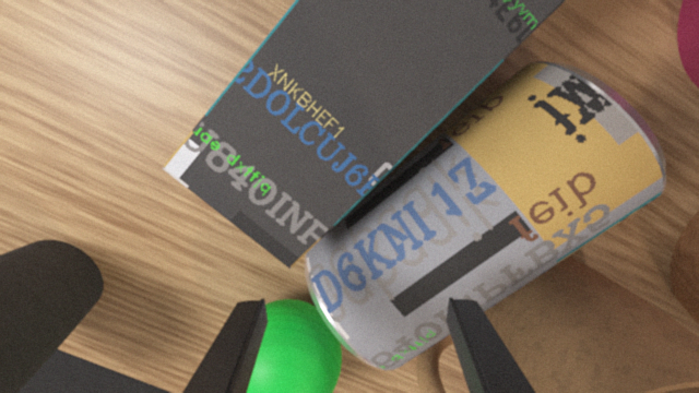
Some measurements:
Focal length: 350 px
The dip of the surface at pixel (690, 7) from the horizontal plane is 88 deg.
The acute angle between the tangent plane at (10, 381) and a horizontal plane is 87 deg.
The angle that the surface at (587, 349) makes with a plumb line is 1 deg.
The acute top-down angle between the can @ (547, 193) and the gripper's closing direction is 40 deg.
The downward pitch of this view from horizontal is 71 deg.
